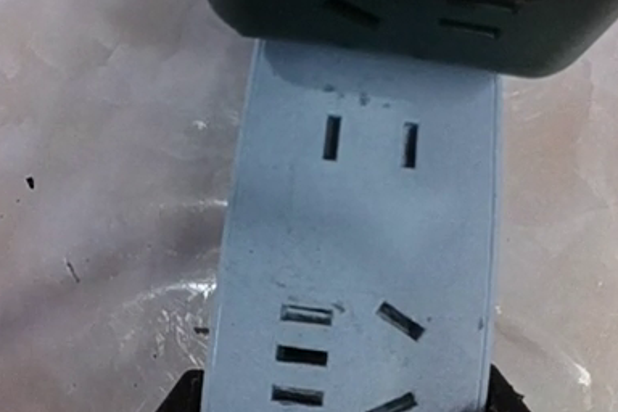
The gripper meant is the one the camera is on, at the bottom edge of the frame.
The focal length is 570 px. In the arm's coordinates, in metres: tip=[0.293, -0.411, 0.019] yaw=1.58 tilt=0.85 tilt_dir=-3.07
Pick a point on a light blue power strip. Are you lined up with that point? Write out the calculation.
Light blue power strip: pixel (346, 375)
Spot straight below the gripper: (335, 404)
Gap right in the image: about 0.003 m
Gap up in the image: about 0.006 m
Image right, in the arm's axes = (cos(yaw), sin(yaw)) = (cos(1.58), sin(1.58)) = (-0.009, 1.000)
Image up, in the arm's axes = (-sin(yaw), cos(yaw)) = (-1.000, -0.009)
Move = gap right * image right + gap up * image up = 0.003 * (-0.009, 1.000) + 0.006 * (-1.000, -0.009) = (-0.006, 0.003) m
Target = tip + move = (0.293, -0.411) + (-0.006, 0.003) = (0.287, -0.408) m
Distance to move = sqrt((-0.006)^2 + 0.003^2) = 0.007 m
Lined up (within 0.02 m)? 0.007 < 0.02, so yes
